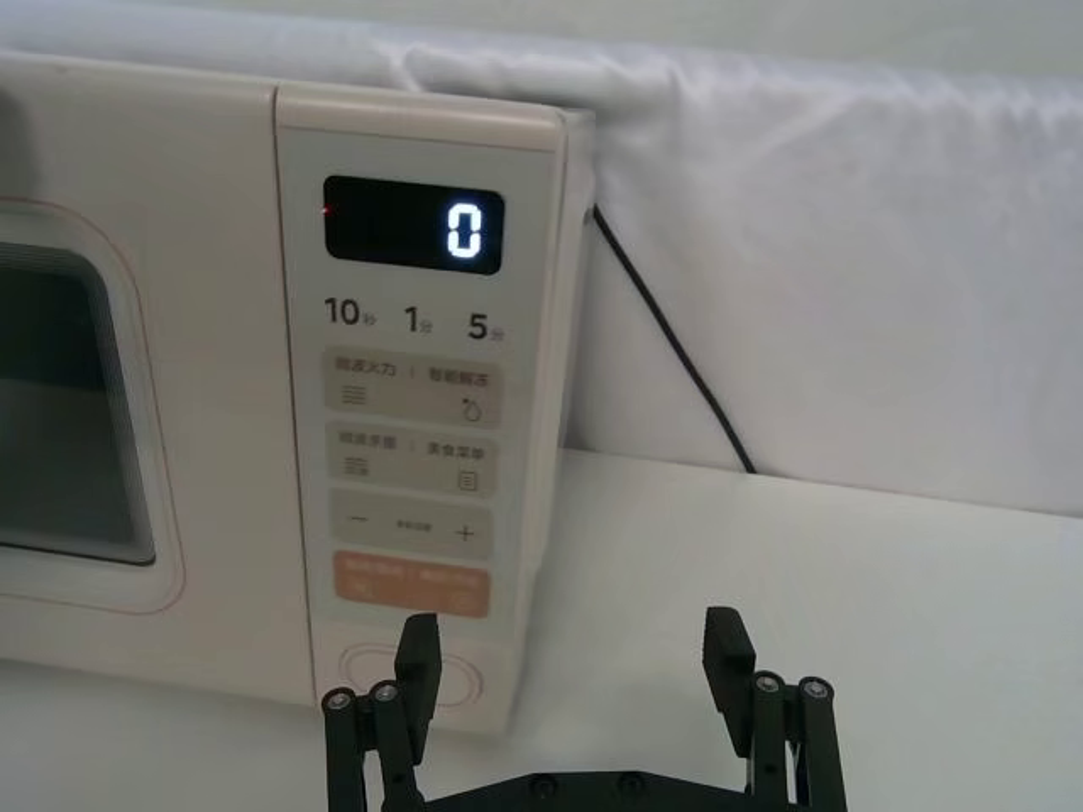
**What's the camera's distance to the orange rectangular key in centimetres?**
24.5 centimetres.

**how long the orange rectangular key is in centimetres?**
5.8 centimetres.

